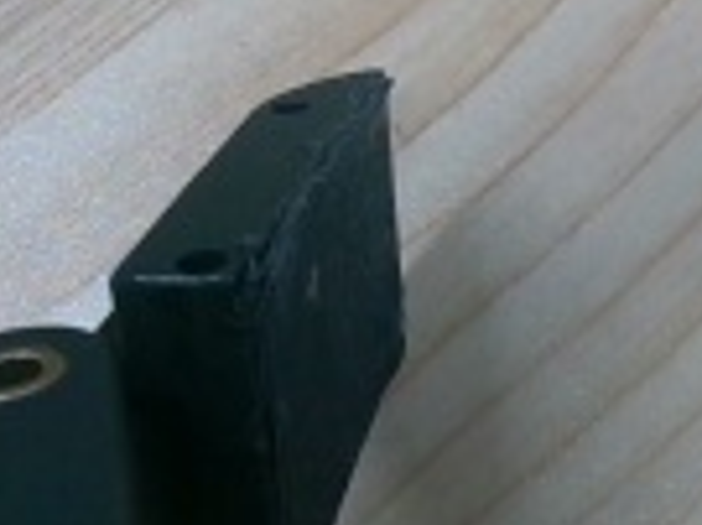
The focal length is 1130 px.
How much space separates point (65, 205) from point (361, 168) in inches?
1.68

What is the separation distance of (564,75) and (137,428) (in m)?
0.062

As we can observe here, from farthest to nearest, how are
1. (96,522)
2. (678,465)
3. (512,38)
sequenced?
1. (512,38)
2. (678,465)
3. (96,522)

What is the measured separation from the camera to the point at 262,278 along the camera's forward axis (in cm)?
7.2

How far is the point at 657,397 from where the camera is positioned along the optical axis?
10.2 centimetres

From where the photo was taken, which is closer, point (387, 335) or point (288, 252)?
point (288, 252)

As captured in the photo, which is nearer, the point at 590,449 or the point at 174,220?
the point at 174,220

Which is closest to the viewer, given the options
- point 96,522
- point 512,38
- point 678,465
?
point 96,522

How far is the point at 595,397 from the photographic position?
103 millimetres

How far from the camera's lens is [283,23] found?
126 mm

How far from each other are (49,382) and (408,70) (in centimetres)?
5.9

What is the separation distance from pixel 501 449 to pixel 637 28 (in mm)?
47

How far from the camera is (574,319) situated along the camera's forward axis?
0.106 m

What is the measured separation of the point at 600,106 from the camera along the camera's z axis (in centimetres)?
11.4

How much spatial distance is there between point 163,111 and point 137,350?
55mm

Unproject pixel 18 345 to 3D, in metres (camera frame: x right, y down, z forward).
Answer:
(-0.020, 0.005, 0.077)

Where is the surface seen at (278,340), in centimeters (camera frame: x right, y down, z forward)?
(-0.4, 0.5, 7.4)

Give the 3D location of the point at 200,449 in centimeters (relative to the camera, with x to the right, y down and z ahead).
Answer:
(-0.9, 1.1, 7.5)

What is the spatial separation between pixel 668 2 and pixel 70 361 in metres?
0.074

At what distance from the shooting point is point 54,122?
12.7 cm

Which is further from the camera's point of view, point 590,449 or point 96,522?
point 590,449

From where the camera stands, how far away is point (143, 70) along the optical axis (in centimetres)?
12.7

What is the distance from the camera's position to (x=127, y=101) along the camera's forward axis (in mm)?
126
